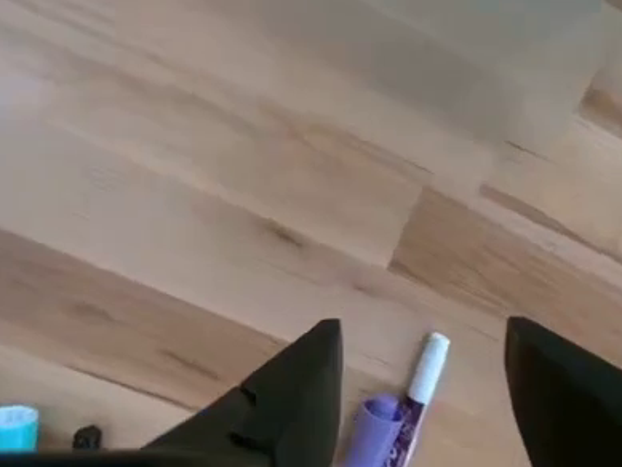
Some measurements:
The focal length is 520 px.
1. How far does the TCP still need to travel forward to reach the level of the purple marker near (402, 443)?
roughly 82mm
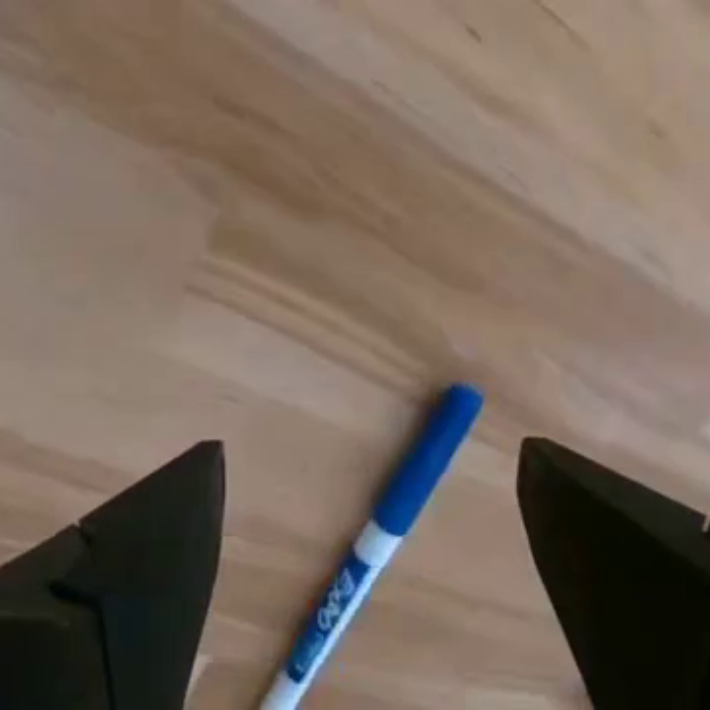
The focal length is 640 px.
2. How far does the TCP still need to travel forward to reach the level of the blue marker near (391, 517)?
roughly 70mm
